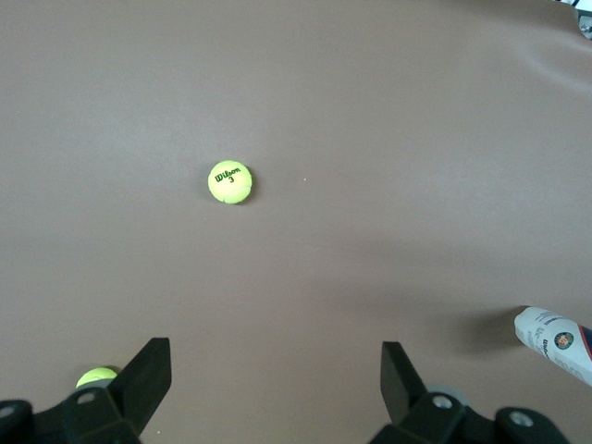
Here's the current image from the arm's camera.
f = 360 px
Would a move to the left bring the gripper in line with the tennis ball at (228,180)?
yes

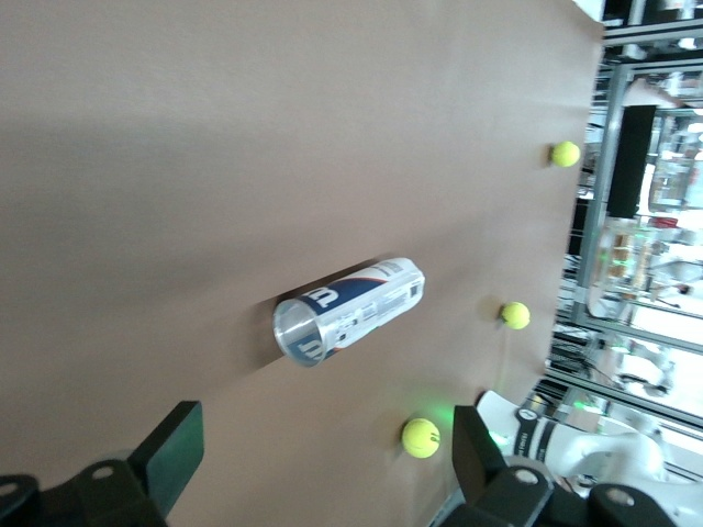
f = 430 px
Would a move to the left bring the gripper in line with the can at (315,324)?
yes

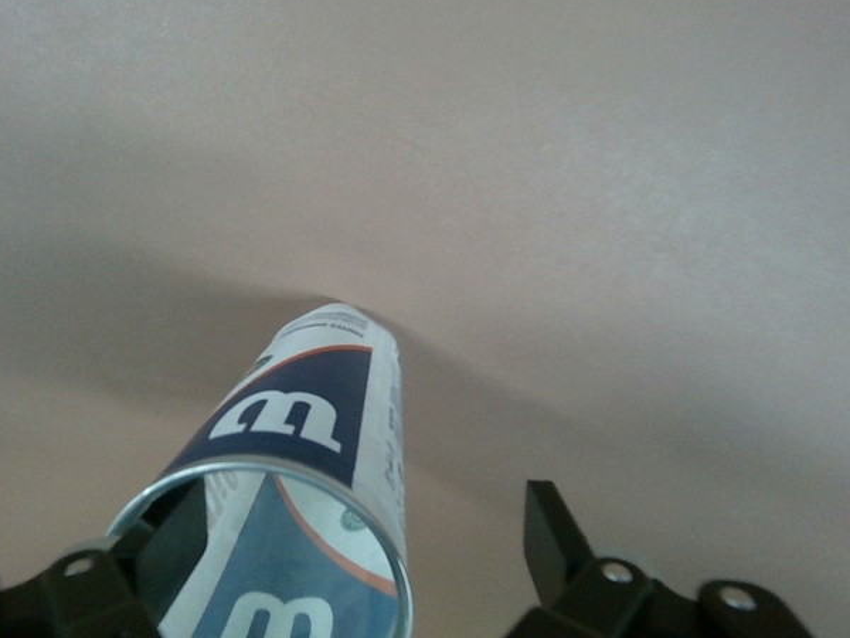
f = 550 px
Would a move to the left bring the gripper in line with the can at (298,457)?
yes

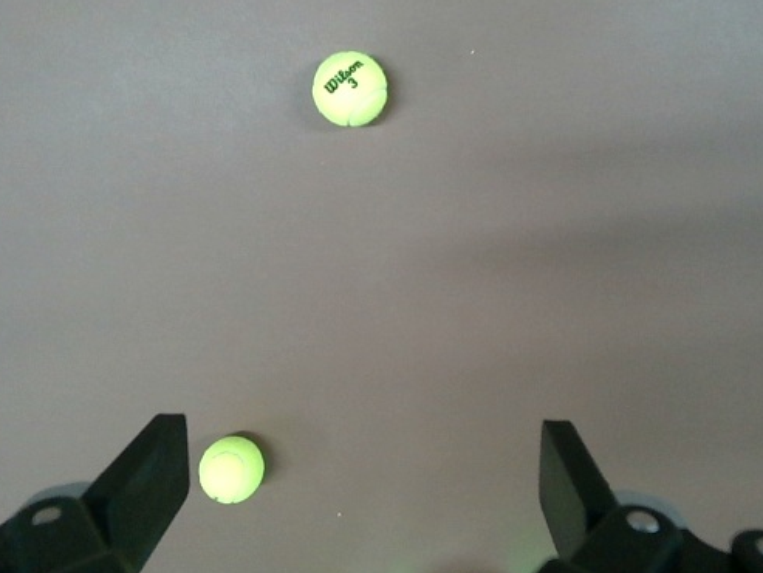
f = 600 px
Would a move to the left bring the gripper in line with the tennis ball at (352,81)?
yes

